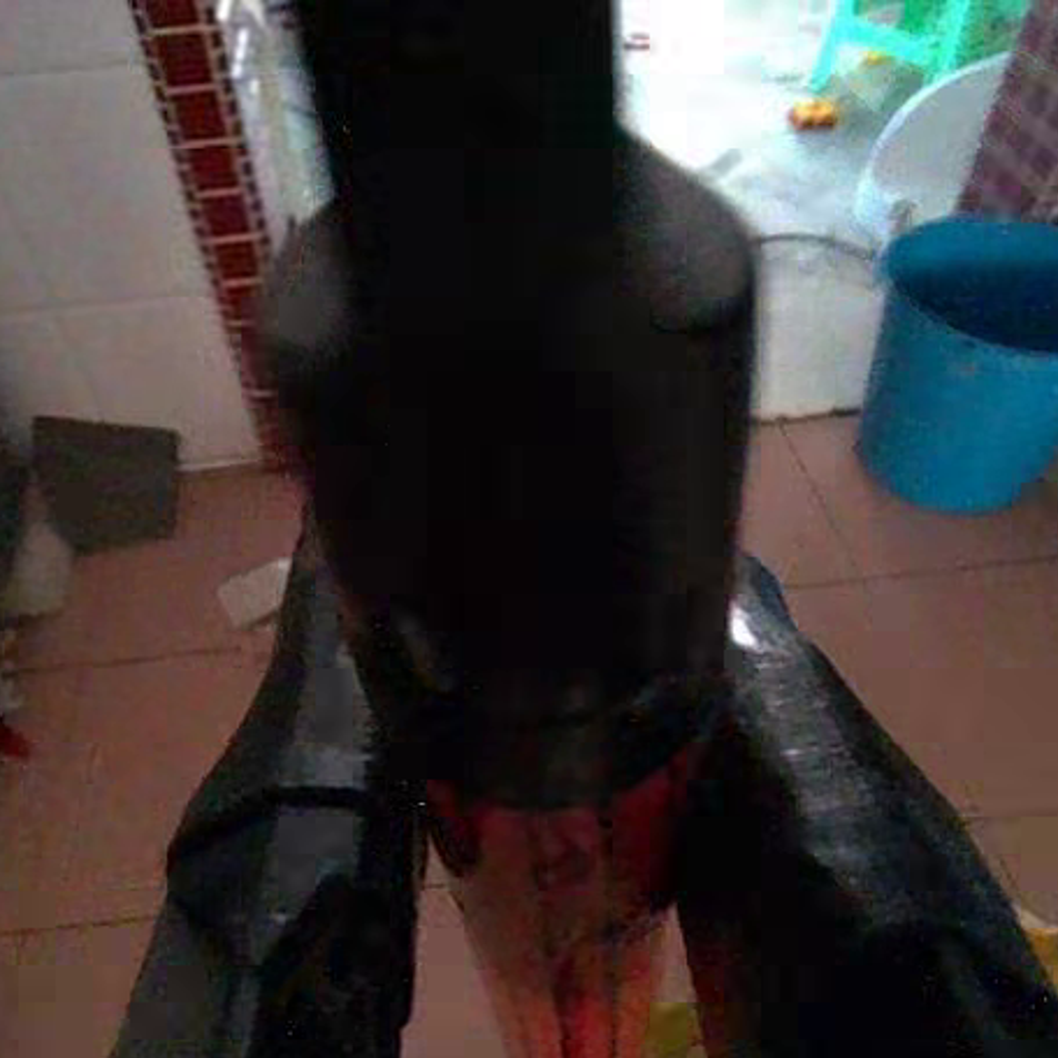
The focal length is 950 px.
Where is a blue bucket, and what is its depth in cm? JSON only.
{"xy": [987, 372], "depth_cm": 90.4}
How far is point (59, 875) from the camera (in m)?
0.843
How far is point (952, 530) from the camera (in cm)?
104.4
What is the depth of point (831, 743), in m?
0.065
